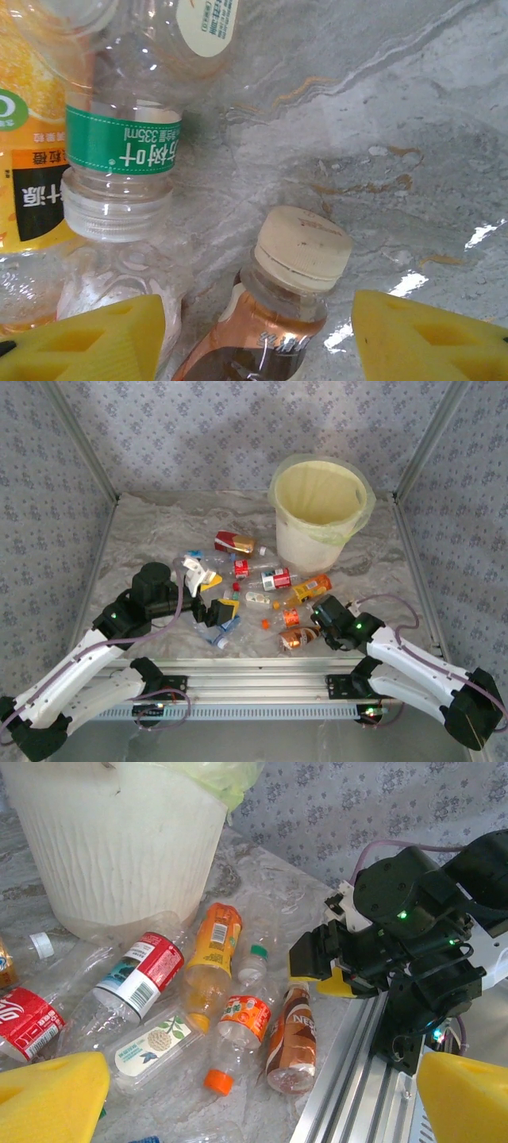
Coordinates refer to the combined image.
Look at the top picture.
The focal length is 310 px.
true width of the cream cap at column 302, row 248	3 cm
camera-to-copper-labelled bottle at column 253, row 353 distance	10 cm
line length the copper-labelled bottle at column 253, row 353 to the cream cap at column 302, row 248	4 cm
